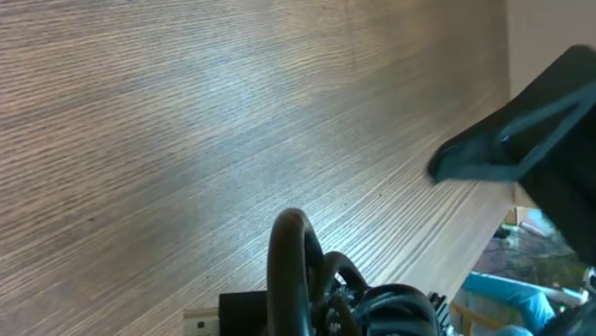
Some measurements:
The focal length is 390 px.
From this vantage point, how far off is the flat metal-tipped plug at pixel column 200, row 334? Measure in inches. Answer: around 4.7 inches
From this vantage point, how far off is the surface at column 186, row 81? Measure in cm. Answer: around 26.1 centimeters
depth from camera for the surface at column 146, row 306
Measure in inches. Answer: around 10.0 inches
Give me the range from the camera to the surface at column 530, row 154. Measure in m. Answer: around 0.162 meters
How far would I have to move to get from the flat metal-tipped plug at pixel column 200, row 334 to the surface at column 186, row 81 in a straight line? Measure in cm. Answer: around 18.4 centimeters
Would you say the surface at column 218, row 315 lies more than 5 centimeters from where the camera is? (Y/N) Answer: Y
